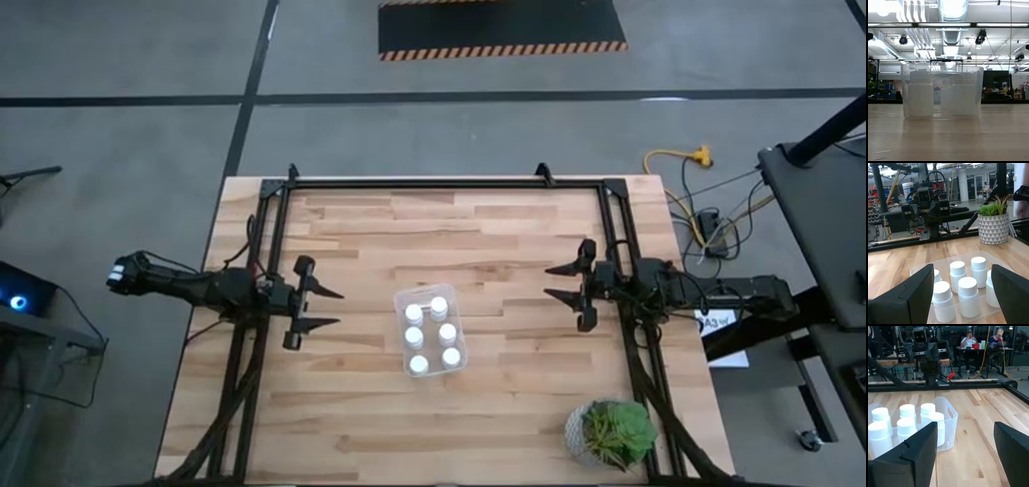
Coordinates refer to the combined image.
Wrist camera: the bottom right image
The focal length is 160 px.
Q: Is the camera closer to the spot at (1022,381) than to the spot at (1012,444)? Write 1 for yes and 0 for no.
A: 0
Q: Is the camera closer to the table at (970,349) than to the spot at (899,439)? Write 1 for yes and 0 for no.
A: 0
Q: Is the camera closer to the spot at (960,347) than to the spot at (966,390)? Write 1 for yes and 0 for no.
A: 0
